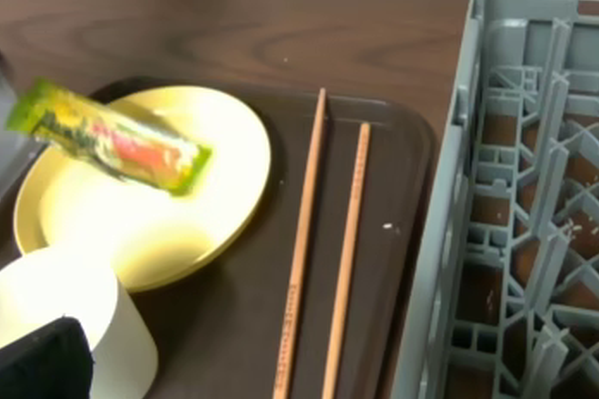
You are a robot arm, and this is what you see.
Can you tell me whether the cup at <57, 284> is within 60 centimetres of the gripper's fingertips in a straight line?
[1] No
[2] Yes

2

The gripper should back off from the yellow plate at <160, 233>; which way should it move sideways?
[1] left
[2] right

2

